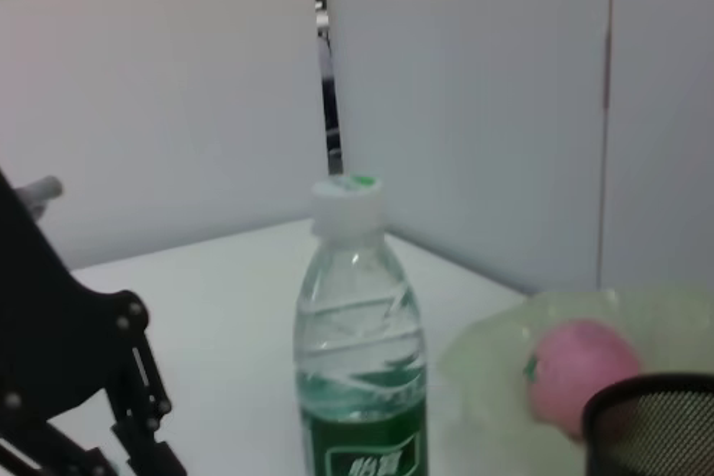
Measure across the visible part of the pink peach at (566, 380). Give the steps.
Real size ≈ 6.5 cm
Opposite edges: (534, 416), (613, 330)
Apparent size = sqrt((613 - 534)^2 + (416 - 330)^2) = 117 px
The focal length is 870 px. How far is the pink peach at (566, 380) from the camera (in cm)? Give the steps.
Distance from the camera = focal length * real size / apparent size = 870 * 6.5 / 117 = 48.3 cm
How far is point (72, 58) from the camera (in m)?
0.79
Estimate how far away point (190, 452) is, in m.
0.52
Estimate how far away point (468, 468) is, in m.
0.48
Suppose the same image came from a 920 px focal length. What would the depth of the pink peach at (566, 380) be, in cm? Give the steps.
Distance from the camera = focal length * real size / apparent size = 920 * 6.5 / 117 = 51.1 cm
